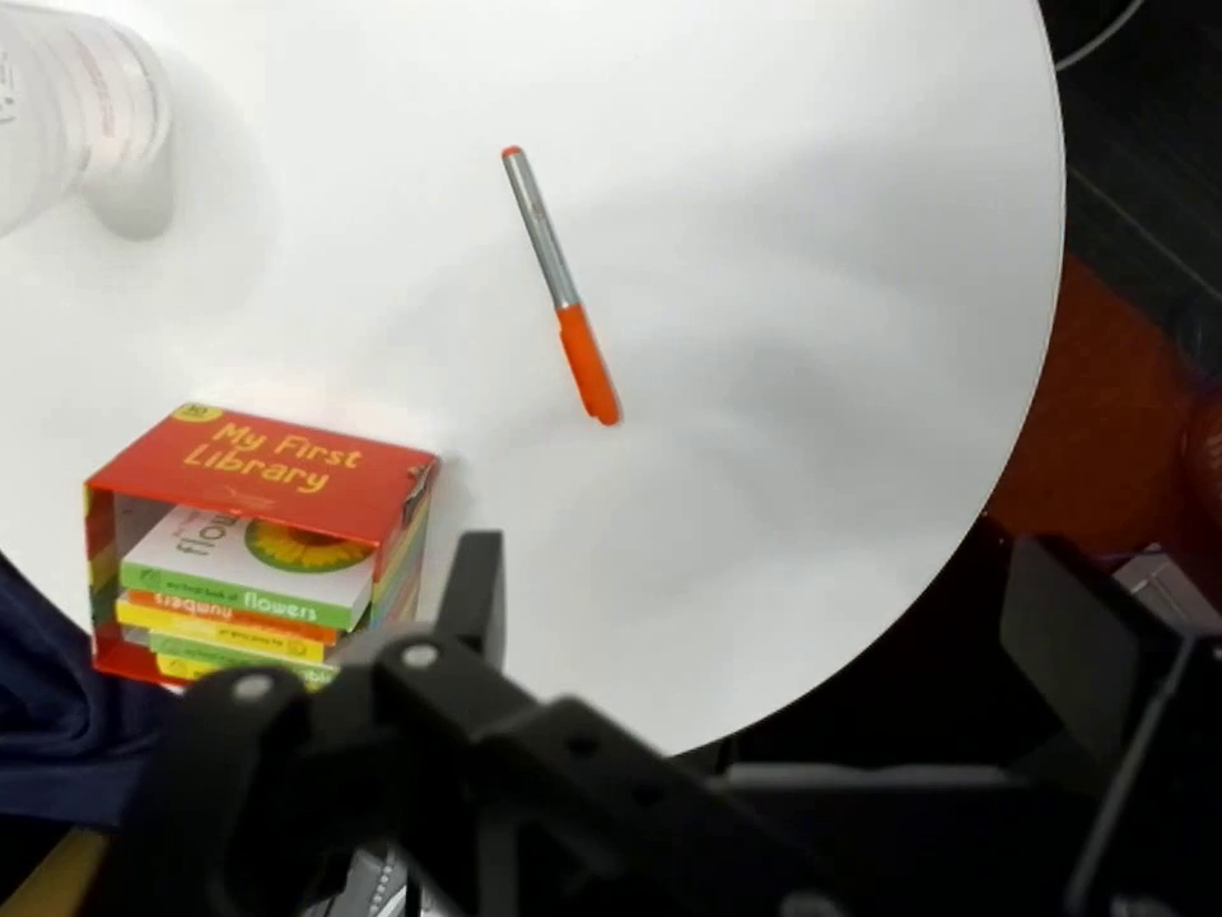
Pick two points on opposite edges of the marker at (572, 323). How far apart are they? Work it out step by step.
Physical size ≈ 14.0 cm
Edges: (509, 147), (608, 424)
Size in the image = sqrt((608 - 509)^2 + (424 - 147)^2) = 294 px
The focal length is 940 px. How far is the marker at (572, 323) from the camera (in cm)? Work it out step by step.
Depth = focal length * physical size / size in the image = 940 * 14.0 / 294 = 44.8 cm
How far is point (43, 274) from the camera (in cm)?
47.0
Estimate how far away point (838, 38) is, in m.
0.388
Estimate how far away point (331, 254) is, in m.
0.454
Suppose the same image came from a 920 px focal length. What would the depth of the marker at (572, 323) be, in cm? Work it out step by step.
Depth = focal length * physical size / size in the image = 920 * 14.0 / 294 = 43.8 cm
